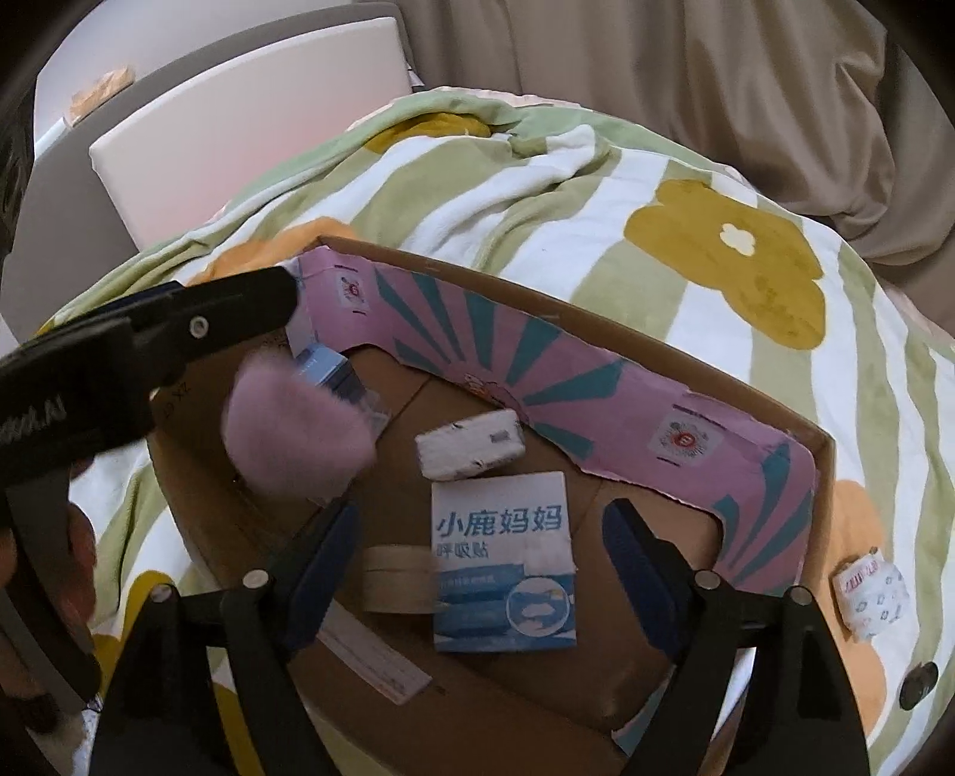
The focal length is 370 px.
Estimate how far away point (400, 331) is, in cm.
23.4
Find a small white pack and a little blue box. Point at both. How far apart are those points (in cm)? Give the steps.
Small white pack: pixel (472, 445), depth: about 16.2 cm
Little blue box: pixel (326, 370), depth: about 19.5 cm
Difference across the image: about 9.1 cm
Depth difference = 19.5 - 16.2 = 3.3 cm
Total distance = sqrt(difference across the image^2 + depth difference^2) = sqrt(9.1^2 + 3.3^2) = 9.7 cm
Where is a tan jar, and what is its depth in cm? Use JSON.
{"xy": [397, 579], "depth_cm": 15.7}
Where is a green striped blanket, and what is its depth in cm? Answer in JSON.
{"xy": [597, 197], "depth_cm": 36.6}
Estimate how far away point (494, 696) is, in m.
0.123
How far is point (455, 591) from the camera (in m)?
0.152
